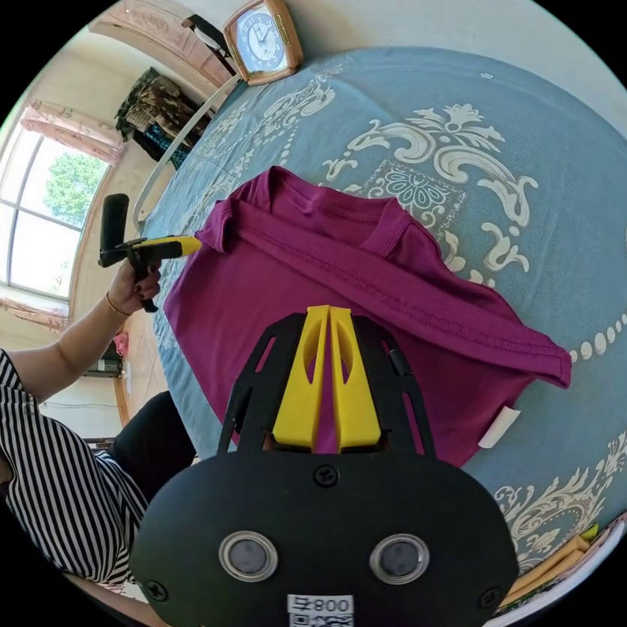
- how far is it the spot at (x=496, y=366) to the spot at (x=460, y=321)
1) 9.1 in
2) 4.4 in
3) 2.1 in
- 3
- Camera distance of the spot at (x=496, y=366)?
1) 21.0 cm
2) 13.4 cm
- 2
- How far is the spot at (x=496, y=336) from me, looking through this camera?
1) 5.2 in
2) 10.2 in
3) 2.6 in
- 1
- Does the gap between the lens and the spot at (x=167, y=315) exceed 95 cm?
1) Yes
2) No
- 2
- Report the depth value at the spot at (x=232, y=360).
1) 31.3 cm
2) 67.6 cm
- 1
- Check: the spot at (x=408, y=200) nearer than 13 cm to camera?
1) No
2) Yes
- 1
